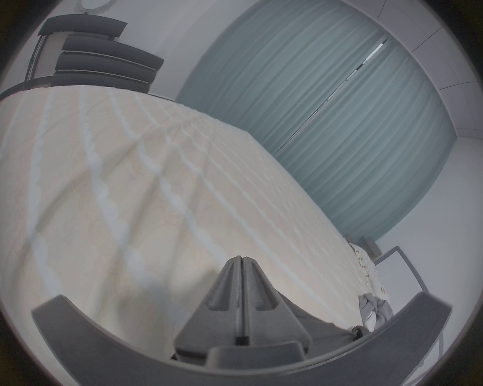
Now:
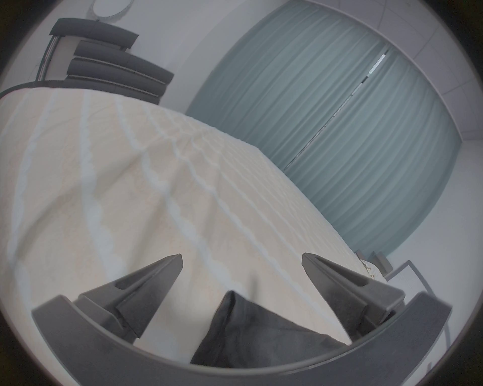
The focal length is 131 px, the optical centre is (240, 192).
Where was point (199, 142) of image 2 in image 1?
[189, 128]
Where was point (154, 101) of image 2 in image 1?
[145, 88]
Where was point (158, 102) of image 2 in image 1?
[148, 89]
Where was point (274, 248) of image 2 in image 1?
[254, 221]
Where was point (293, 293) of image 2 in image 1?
[270, 260]
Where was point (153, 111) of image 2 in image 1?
[144, 101]
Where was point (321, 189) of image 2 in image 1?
[313, 173]
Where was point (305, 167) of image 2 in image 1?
[297, 151]
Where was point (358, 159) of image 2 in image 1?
[349, 145]
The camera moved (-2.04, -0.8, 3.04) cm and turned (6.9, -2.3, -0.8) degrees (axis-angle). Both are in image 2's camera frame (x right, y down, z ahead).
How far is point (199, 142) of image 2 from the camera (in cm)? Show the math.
Match in image 1: (189, 128)
Lens distortion: too large to triangulate
Depth by eye ≈ 31.4 cm
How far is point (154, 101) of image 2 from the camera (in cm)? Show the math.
Match in image 1: (145, 88)
Lens distortion: too large to triangulate
Depth by eye ≈ 125.9 cm
